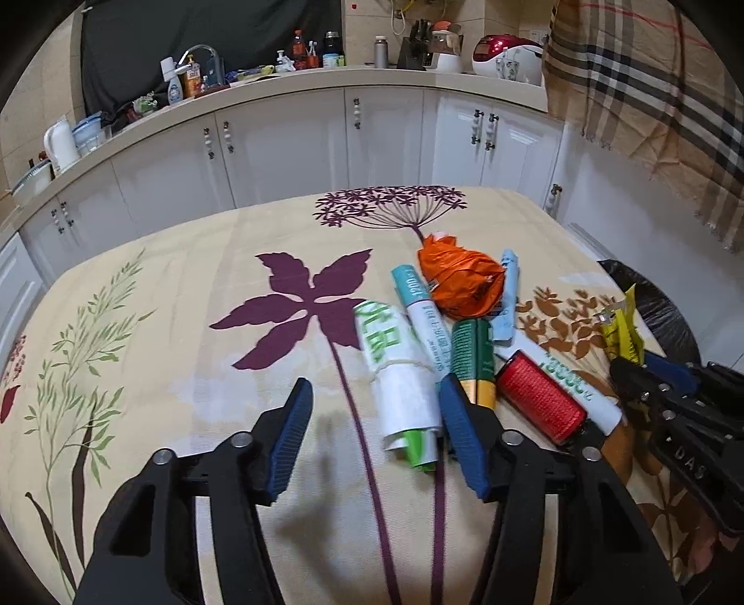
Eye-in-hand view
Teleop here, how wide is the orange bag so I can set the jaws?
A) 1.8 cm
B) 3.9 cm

B)

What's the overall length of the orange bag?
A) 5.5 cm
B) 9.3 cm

A)

